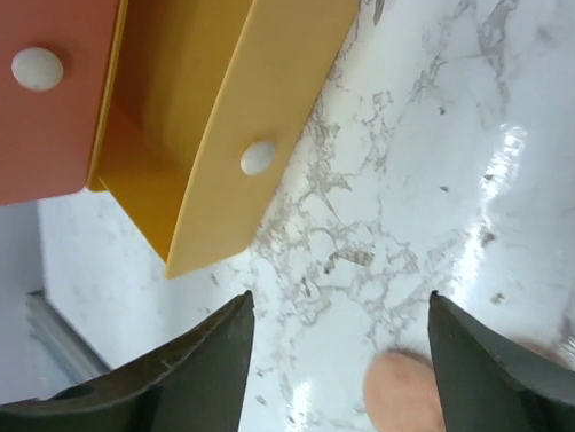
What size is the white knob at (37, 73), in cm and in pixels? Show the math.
Actual span ≈ 2.0 cm
Edge pixels: (37, 47), (37, 91)
Span in pixels = 91 - 47 = 44 px
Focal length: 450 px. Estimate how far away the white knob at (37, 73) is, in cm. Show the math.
Distance from the camera = focal length × actual span / span in pixels = 450 × 2.0 / 44 = 20.5 cm
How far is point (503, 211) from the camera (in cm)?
20.9
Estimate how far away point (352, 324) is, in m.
0.282
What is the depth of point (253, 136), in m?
0.234
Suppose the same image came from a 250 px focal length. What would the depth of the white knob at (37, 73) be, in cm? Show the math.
Distance from the camera = focal length × actual span / span in pixels = 250 × 2.0 / 44 = 11.4 cm
